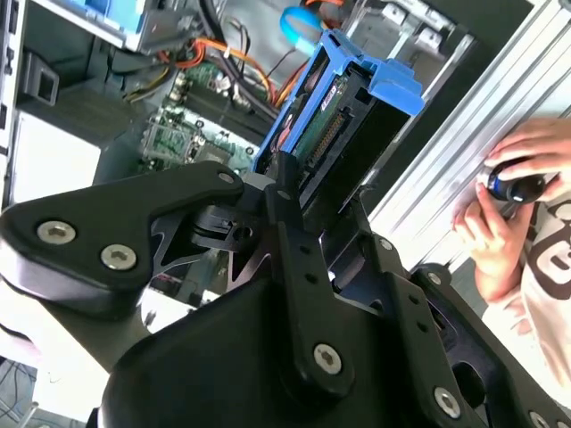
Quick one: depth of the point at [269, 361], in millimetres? 66 millimetres
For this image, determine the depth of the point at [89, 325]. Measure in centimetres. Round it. 7 centimetres
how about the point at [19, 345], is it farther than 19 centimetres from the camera No
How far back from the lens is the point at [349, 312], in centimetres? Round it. 9 centimetres
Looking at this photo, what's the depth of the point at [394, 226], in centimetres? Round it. 55 centimetres
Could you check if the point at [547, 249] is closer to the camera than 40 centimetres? No
